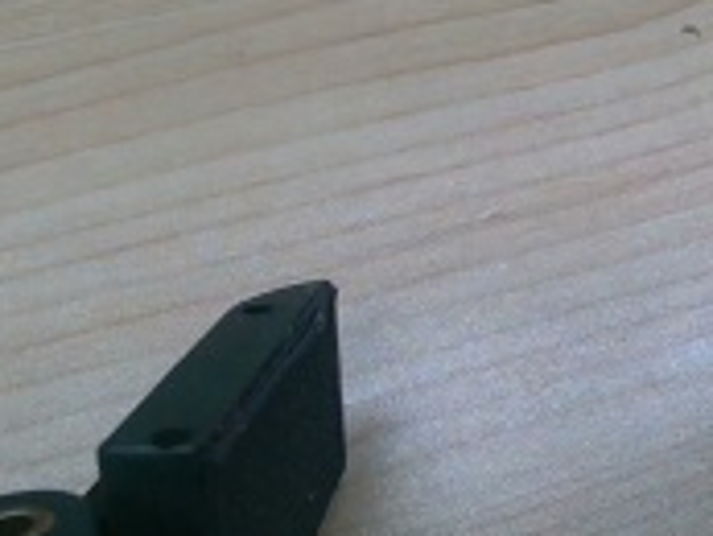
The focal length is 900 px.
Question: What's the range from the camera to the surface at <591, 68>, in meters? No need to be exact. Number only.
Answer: 0.14

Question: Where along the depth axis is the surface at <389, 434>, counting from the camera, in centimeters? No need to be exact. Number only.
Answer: 11

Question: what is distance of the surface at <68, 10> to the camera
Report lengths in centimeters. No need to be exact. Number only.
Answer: 16

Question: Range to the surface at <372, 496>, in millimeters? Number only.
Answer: 110

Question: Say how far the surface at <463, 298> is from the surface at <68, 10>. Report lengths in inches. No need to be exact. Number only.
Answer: 3

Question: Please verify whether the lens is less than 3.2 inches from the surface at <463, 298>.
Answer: no

